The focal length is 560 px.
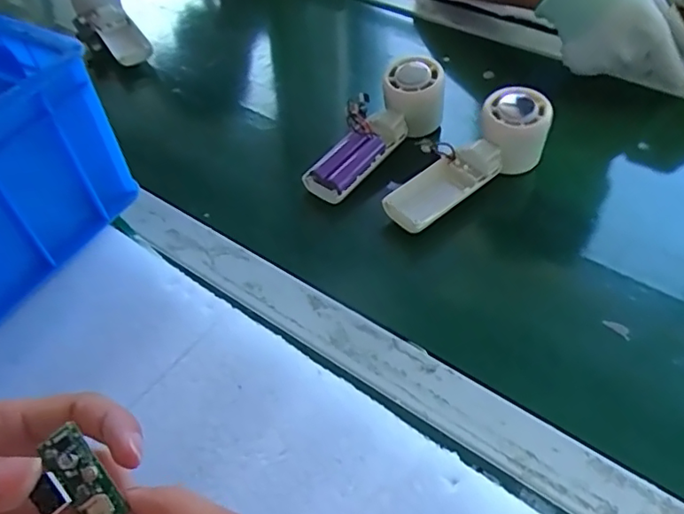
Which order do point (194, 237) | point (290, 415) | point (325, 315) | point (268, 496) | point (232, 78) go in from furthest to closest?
point (232, 78) > point (194, 237) > point (325, 315) > point (290, 415) > point (268, 496)

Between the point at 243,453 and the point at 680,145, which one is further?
the point at 680,145

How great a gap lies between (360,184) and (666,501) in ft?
1.035

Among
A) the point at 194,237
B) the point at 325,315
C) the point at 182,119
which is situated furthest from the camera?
the point at 182,119

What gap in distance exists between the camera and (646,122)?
0.616 metres

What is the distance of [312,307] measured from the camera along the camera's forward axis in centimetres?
40.9

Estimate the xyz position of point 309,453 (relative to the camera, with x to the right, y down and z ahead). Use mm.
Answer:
(-18, 107, 308)

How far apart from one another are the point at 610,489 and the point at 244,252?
0.972 ft

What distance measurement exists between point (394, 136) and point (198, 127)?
81.4 centimetres

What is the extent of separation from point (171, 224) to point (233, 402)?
19.9cm

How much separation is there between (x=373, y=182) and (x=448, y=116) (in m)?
0.132

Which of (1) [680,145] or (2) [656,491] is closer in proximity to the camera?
(2) [656,491]

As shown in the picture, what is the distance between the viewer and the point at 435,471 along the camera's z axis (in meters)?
0.302

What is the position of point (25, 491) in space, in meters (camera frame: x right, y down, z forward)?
(-0.101, 0.074, 0.179)

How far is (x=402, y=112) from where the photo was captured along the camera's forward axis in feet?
1.687

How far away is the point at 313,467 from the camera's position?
303 mm

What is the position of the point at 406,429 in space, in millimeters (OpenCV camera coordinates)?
(36, 97, 317)

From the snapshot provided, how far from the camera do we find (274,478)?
0.300 meters

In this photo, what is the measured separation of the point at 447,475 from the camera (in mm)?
302

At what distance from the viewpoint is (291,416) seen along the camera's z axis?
1.061 ft

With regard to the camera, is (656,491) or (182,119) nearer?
(656,491)

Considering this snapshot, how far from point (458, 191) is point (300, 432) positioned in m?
0.241

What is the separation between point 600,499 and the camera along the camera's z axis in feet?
1.042
